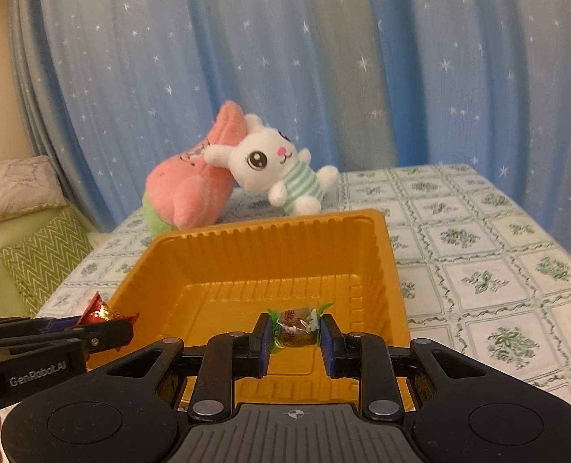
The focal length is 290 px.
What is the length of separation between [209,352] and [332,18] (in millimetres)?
614

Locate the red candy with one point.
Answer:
[102, 311]

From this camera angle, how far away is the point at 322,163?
2.342 feet

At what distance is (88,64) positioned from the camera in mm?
806

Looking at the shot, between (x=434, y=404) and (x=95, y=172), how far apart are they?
54.26 inches

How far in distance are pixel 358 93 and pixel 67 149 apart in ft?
3.965

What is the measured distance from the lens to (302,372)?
226 millimetres

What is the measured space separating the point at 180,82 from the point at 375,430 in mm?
879

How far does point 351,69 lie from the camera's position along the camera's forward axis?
514 mm

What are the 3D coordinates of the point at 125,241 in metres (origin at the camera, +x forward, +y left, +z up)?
(0.534, 0.317, -0.016)

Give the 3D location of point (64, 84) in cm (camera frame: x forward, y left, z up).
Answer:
(88.2, 92.3, 62.8)

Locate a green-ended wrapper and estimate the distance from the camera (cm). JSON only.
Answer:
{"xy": [295, 327], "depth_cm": 13.0}

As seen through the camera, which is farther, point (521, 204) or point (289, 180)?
point (521, 204)

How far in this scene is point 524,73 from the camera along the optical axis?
0.428 meters

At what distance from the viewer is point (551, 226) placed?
541 mm

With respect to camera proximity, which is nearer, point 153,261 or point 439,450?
point 439,450

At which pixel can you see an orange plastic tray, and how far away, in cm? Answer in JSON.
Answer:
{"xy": [280, 223], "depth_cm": 31.0}

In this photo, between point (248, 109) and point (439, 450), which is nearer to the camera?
point (439, 450)

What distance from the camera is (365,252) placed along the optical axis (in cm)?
28.9

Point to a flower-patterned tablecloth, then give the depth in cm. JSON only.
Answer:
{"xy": [497, 277], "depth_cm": 25.8}

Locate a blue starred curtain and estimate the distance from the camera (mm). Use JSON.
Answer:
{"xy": [336, 73], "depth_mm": 548}

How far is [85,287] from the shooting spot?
0.412m
